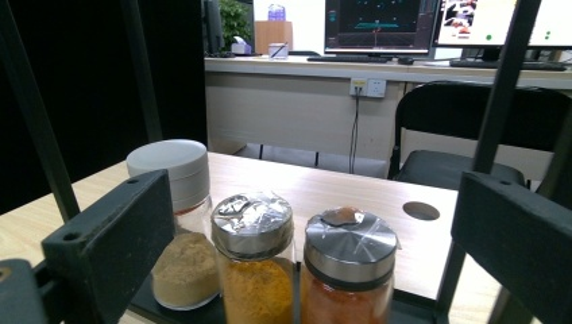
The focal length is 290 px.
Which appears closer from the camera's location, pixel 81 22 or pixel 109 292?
pixel 109 292

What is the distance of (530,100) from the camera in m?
0.80

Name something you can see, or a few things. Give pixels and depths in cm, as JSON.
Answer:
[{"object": "orange-powder jar", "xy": [347, 269], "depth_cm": 17.0}, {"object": "yellow-powder jar", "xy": [254, 259], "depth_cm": 19.5}]

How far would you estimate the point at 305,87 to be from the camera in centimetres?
169.1

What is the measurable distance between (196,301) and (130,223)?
0.24 metres

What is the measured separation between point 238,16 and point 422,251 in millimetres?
3676

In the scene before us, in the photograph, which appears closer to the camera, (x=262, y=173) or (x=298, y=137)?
(x=262, y=173)

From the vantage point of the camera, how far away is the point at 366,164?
1773 mm

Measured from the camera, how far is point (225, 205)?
0.23 meters

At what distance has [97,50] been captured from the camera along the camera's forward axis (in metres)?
1.09

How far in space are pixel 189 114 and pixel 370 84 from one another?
94.7 cm

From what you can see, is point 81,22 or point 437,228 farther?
point 81,22

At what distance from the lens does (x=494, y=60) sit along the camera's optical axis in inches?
62.33

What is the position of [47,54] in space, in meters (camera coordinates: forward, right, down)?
(0.938, -0.765, -0.346)

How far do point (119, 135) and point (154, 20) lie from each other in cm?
49.8

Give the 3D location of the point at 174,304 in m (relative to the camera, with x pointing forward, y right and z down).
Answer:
(0.278, -0.106, 0.135)

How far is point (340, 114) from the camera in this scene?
1.68 metres

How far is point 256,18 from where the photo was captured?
3.65 metres
